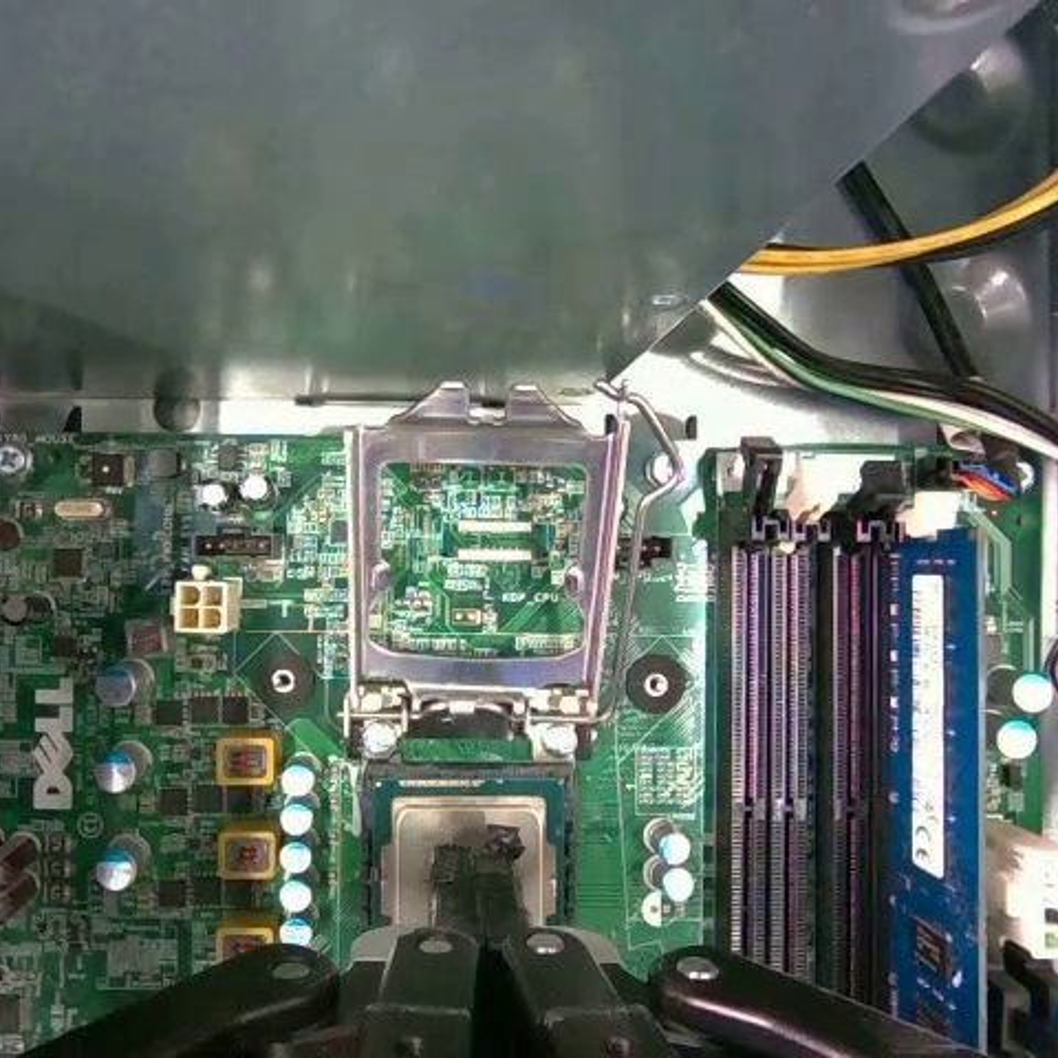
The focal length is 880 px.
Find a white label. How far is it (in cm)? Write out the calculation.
Position in the image: (931, 611)
Edge pixels: (927, 576), (927, 871)
Size in the image = 871 - 576 = 295 px
Actual size: about 5.3 cm
Distance from the camera = focal length * actual size / size in the image = 880 * 5.3 / 295 = 15.8 cm
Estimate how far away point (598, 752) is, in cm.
17.7
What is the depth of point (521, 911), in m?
0.160
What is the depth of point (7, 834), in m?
0.176
